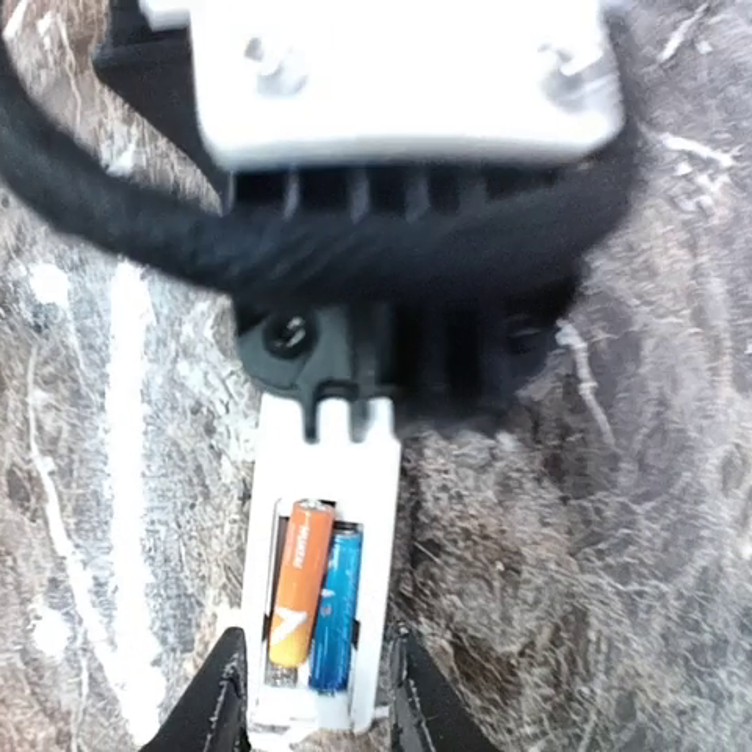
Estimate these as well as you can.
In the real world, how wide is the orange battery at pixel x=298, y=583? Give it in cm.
About 1.0 centimetres
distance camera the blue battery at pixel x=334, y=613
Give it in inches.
About 4.8 inches
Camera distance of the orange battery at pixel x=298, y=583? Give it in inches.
About 4.7 inches
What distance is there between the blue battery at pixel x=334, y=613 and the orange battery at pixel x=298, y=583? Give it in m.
About 0.013 metres
